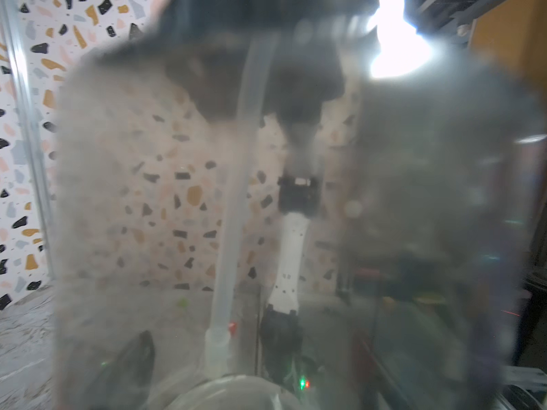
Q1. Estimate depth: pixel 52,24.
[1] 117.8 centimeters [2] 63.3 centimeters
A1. 2

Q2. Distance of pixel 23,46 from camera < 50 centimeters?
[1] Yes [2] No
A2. 2

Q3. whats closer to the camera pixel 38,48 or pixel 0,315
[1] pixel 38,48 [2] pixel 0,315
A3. 2

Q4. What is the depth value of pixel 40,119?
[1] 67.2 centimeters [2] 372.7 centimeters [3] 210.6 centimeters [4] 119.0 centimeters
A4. 1

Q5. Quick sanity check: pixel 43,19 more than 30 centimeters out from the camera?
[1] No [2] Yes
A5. 2

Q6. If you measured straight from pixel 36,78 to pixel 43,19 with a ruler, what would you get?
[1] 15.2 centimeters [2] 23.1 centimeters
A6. 1

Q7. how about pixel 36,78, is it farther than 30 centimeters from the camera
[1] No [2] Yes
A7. 2

